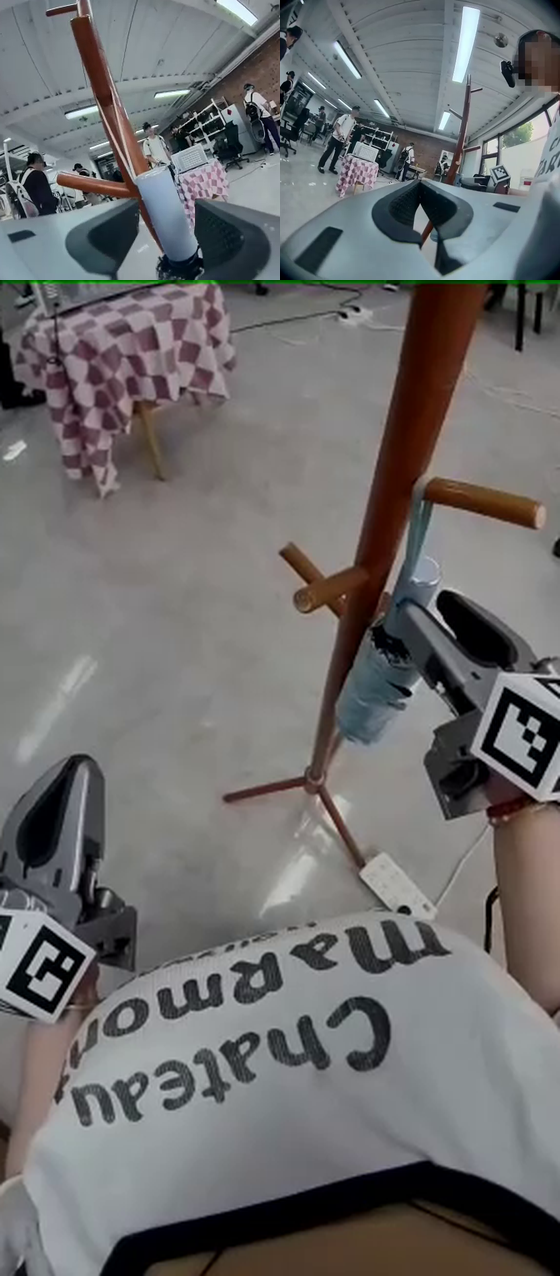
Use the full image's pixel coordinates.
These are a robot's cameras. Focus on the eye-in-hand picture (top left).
### Camera distance of pixel (242, 51), in feet?
Pixel (242, 51) sits about 7 ft away.

### Tell me how far into the scene pixel (278, 95) sits, measured from the camera. (Unit: feet)
Somewhere near 6 ft.

### Distance of pixel (118, 66) from camera < 20 ft? Answer yes or no.
yes

### Depth comparison between pixel (256, 127) and pixel (90, 152): which is farther?
Pixel (90, 152) is further.

### what is distance of pixel (244, 178) to the camera
(Unit: feet)
Somewhere near 6 ft.

### Need depth of pixel (235, 112) from the camera. (Unit: feet)
Roughly 9 ft from the viewpoint.

### Please compute the straight-line distance between pixel (244, 178) and pixel (118, 66). (Unit: feet)
It's about 11 ft.

